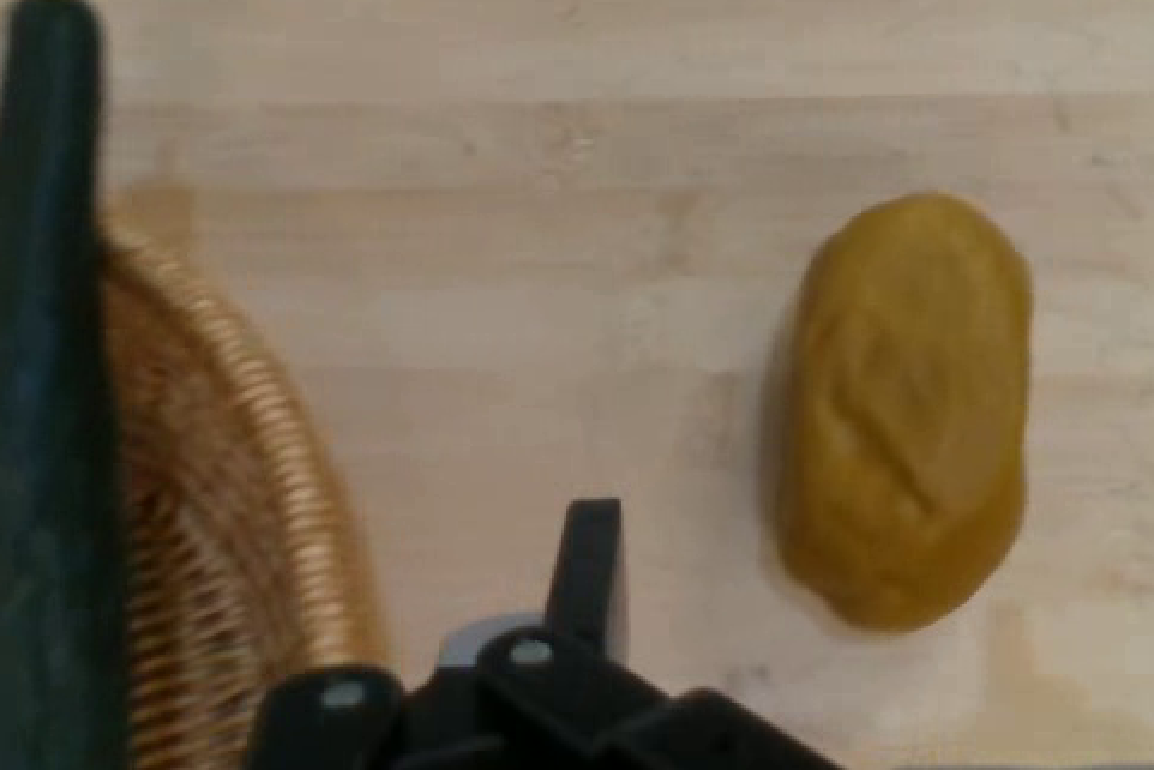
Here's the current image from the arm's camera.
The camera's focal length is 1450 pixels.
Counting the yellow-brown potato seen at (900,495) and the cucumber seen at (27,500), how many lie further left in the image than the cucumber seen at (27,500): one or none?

none

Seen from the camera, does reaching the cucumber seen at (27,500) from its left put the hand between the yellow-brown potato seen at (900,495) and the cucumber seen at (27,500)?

no

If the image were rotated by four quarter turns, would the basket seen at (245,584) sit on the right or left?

left

